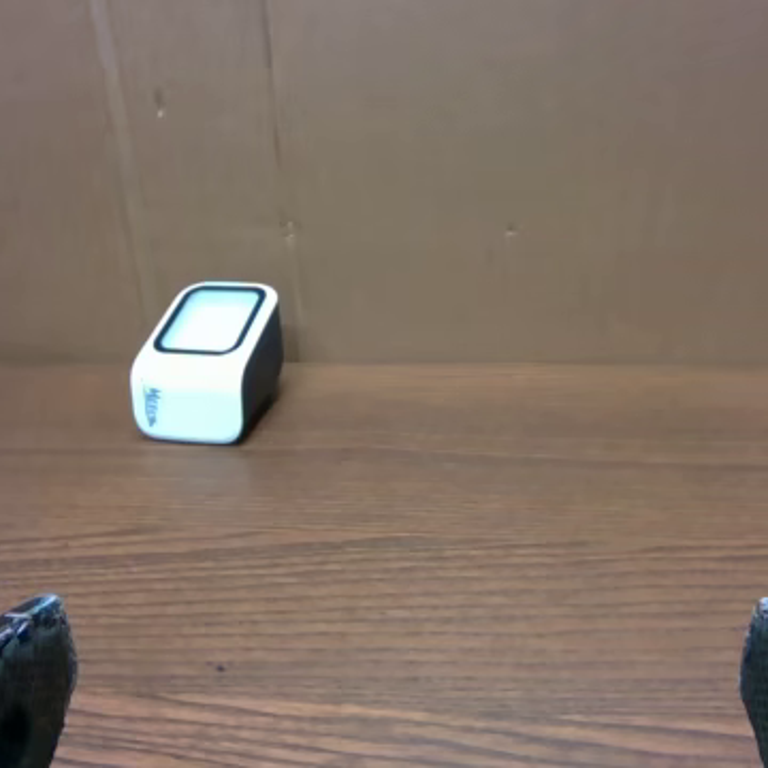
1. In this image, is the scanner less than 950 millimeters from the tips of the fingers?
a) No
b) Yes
b
